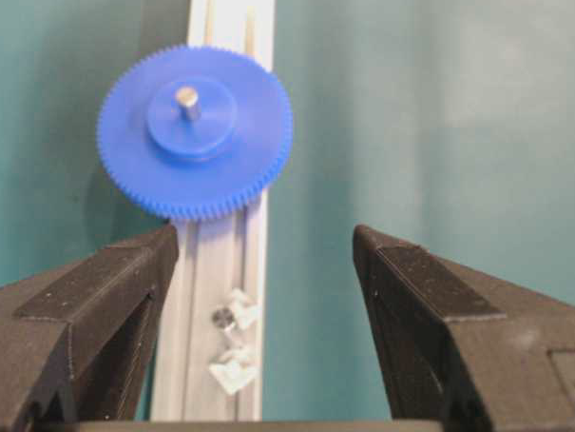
Say which is more distant from the camera: the surface at (473,364) or the surface at (233,343). Reply in plain English.

The surface at (233,343).

How far from the camera would you say the surface at (394,78) is? Reply in plain English.

45.0 centimeters or so.

The surface at (314,80) nearer to the lens than the surface at (269,414)? Write 1 for yes and 0 for no.

0

What's the depth of the surface at (181,265) in this frame? Reply in plain English.

The surface at (181,265) sits about 36.0 centimeters away.

Depth of the surface at (111,103) from the viewer? Reply in plain English.

37.6 centimeters, roughly.

Measure the straight-line distance from the surface at (181,265) to the surface at (473,364). Reply in plain English.

approx 28.4 centimeters

If I drew a straight line from the surface at (111,103) to the surface at (269,414), how long would it be? Reply in plain English.

That's roughly 21.0 centimeters.

